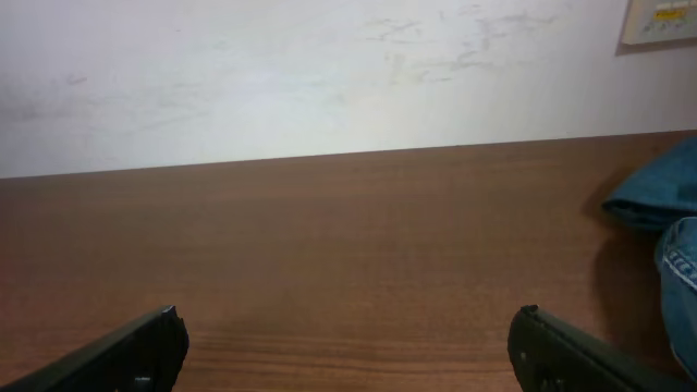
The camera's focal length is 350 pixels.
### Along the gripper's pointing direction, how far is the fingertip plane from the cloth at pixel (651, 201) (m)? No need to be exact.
The cloth at pixel (651, 201) is 0.23 metres ahead.

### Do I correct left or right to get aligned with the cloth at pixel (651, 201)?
Right, I think.

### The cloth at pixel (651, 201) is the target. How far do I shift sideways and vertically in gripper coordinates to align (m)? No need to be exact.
The gripper should go 0.29 metres to the right and 0.07 metres down.

